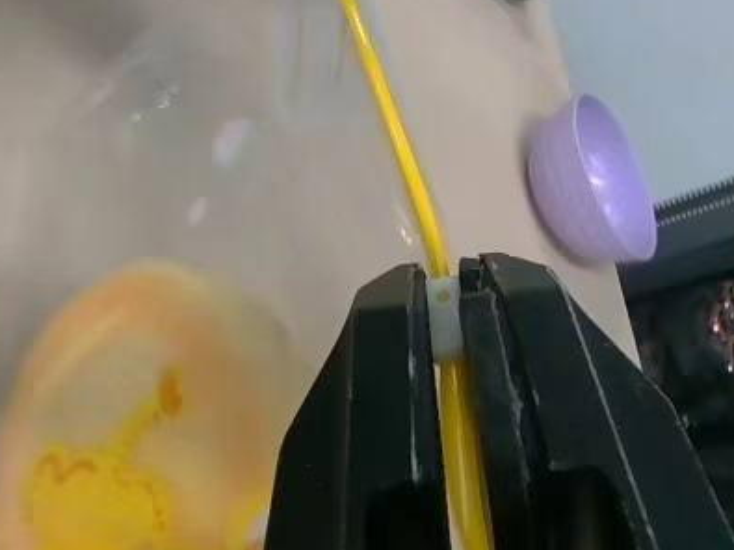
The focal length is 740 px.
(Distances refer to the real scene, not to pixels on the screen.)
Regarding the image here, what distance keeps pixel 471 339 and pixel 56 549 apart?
0.453 feet

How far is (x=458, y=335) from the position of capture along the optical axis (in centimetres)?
8.2

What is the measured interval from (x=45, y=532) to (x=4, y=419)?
3.2cm

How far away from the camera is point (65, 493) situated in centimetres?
17.3

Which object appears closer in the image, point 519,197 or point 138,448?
point 138,448

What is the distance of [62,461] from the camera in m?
0.175

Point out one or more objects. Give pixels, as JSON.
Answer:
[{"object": "clear plastic bag", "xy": [196, 179]}]

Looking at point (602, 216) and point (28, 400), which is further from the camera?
point (602, 216)

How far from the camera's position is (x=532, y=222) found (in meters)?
0.518

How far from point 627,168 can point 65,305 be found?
18.92 inches

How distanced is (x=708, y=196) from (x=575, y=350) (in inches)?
32.30

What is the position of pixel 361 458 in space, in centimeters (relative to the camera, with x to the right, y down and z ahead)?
(0.0, 1.6, 6.4)

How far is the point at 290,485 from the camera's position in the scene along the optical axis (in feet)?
0.215

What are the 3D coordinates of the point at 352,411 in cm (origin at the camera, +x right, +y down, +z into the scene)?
(-0.1, 1.2, 6.8)

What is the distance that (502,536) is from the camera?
0.065 metres

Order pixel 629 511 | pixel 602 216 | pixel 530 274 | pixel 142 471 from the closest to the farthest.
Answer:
pixel 629 511
pixel 530 274
pixel 142 471
pixel 602 216

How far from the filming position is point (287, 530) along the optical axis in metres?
0.063

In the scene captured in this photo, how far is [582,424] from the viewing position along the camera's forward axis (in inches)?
2.52
